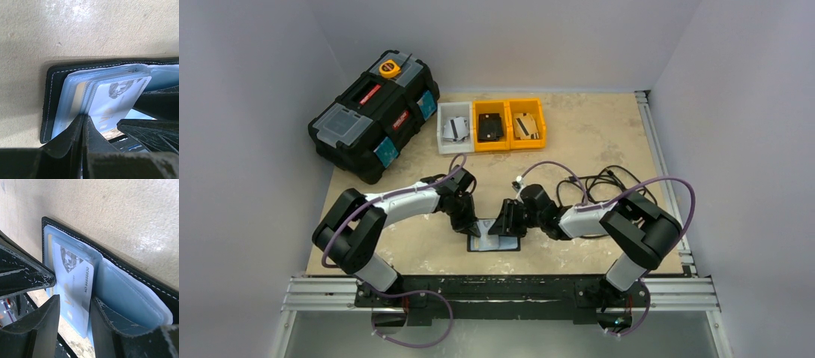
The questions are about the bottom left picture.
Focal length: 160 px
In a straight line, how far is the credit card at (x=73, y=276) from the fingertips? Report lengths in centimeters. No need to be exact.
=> ~2 cm.
